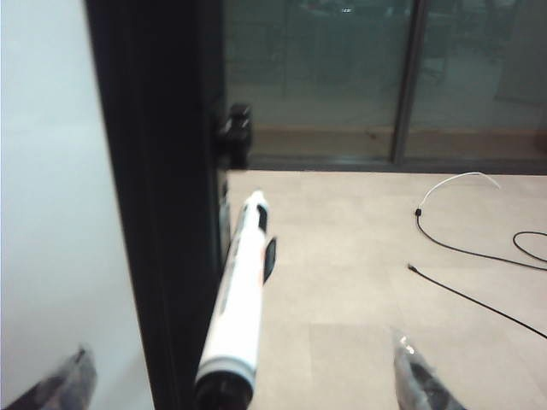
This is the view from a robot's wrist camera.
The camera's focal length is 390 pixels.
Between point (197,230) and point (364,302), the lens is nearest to point (197,230).
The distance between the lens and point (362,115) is 208.1 cm.
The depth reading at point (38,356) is 17.7 cm.
